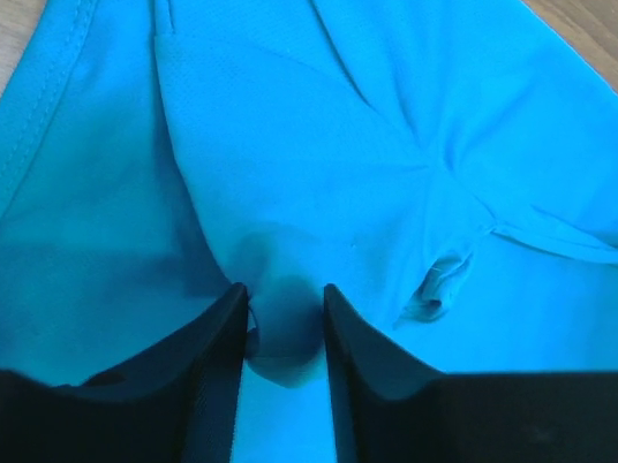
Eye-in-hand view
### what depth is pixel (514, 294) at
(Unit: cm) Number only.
26.5

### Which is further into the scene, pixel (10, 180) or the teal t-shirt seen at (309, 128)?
teal t-shirt seen at (309, 128)

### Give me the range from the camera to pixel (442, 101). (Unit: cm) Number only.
20.6

